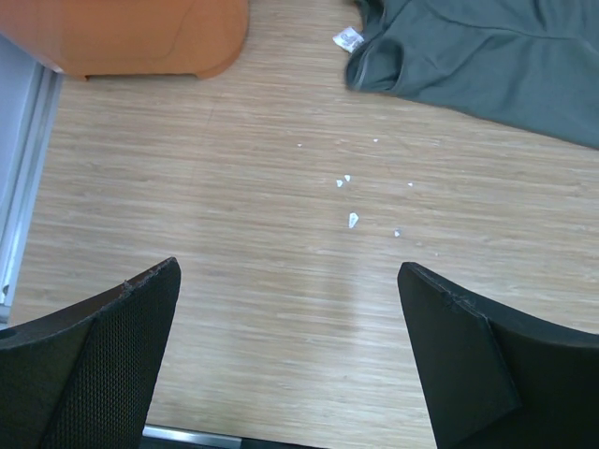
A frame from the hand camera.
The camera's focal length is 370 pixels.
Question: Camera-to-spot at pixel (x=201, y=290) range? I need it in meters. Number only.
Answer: 0.374

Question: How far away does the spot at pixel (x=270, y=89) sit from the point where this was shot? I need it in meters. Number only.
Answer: 0.405

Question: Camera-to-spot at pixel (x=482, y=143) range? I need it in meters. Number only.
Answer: 0.385

